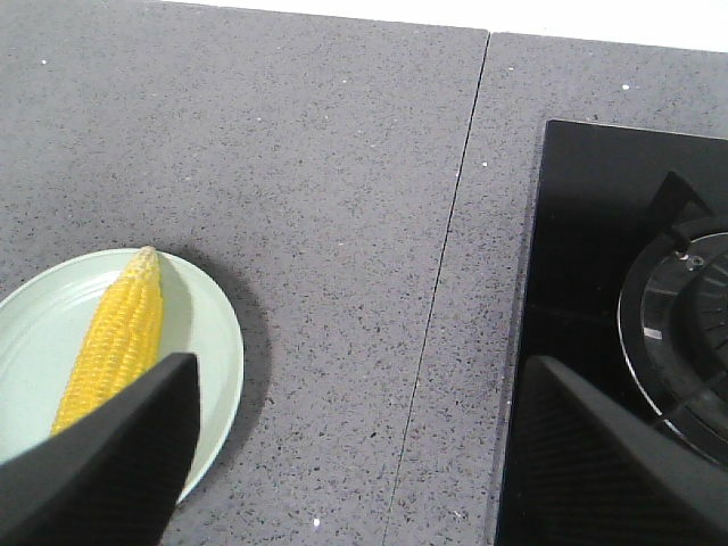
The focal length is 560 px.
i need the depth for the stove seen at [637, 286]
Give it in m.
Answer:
~0.375 m
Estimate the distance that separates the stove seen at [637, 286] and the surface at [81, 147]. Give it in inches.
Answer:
~18.3 in
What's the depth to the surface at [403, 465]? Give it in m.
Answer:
~0.342 m
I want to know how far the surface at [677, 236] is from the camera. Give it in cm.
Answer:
~38.2 cm
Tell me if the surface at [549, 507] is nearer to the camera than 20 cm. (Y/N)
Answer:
Y
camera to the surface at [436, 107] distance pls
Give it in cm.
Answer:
~49.1 cm
